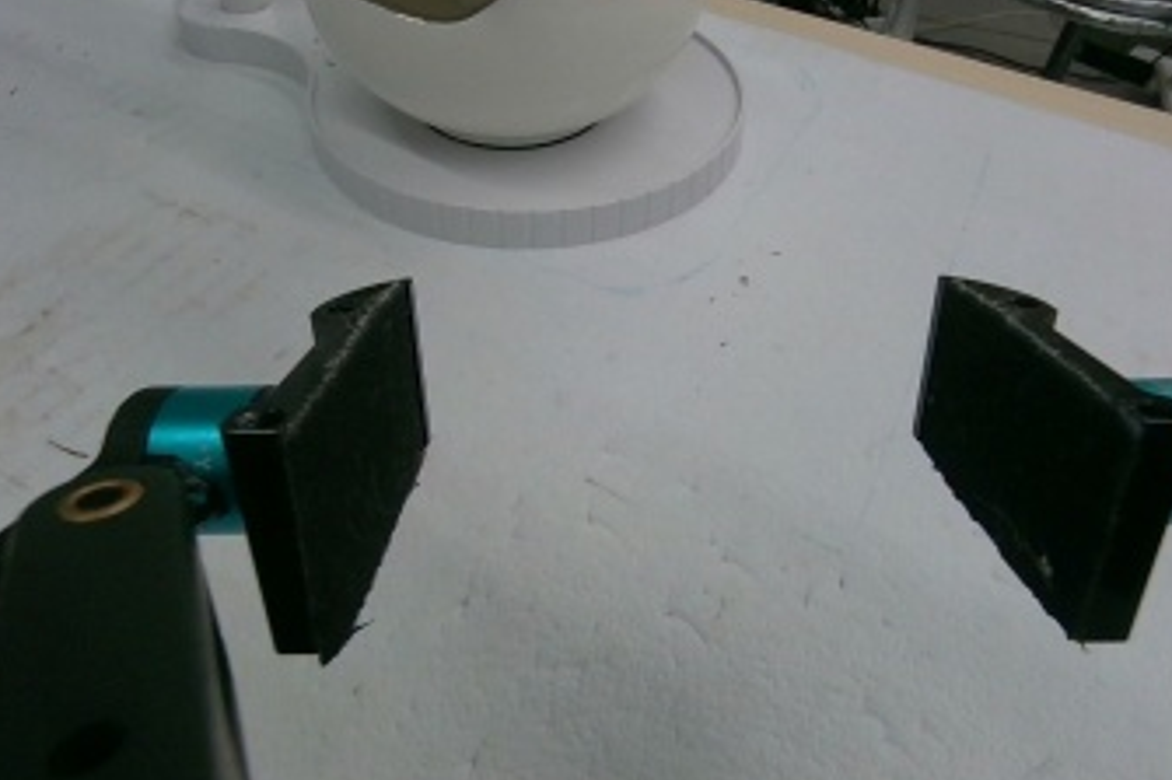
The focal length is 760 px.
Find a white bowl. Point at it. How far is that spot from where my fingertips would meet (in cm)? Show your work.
Where the fingertips would meet: pixel (671, 414), depth ≈ 11.2 cm
White bowl: pixel (516, 75), depth ≈ 22.1 cm
Forward = object depth − fingertip depth = 22.1 − 11.2 = 10.9 cm
Right of the fingertips ≈ -3.7 cm
Down from the fingertips ≈ -9.2 cm
Distance = √(forward² + right² + down²) = √(10.9² + (-3.7)² + (-9.2)²) = 14.7 cm
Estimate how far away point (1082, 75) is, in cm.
171.5
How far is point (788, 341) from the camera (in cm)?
22.8
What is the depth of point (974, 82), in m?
0.36
